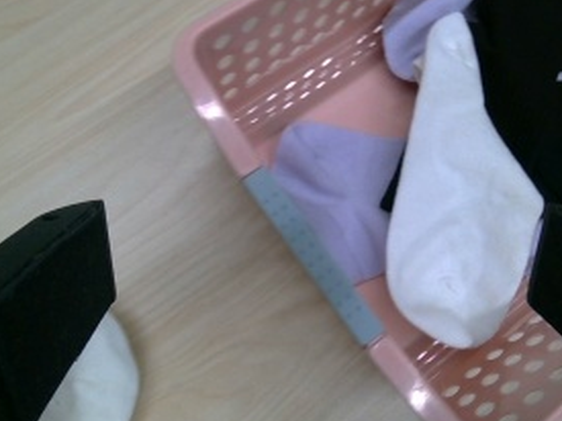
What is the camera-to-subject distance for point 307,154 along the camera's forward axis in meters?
0.252

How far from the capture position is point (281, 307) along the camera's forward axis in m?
0.246

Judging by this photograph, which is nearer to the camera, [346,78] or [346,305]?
[346,305]

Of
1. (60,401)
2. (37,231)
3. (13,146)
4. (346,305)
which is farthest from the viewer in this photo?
(13,146)

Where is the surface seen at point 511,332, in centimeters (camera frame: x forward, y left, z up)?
(23.5, -12.5, -6.6)

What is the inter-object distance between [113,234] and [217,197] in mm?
61

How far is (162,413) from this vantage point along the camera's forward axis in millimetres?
233

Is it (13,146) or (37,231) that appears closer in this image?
(37,231)

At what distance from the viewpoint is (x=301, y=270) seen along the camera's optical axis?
250 mm

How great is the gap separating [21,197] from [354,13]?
21.6cm

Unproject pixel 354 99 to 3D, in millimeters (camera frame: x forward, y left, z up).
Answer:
(269, -45, 67)

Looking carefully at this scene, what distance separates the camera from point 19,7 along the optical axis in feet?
0.897

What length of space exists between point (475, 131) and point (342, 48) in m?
0.095

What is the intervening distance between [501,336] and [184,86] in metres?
0.207

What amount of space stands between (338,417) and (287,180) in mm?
133

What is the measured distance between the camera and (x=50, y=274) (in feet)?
0.236

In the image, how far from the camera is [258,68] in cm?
24.0

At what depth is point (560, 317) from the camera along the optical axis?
86 mm

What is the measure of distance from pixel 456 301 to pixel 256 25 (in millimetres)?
169

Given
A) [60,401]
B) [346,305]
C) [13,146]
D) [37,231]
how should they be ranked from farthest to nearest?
[13,146]
[60,401]
[346,305]
[37,231]

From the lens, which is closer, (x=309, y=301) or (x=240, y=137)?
(x=240, y=137)

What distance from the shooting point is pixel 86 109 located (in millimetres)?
263

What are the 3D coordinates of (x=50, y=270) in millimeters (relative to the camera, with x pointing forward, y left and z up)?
(72, 37, -10)
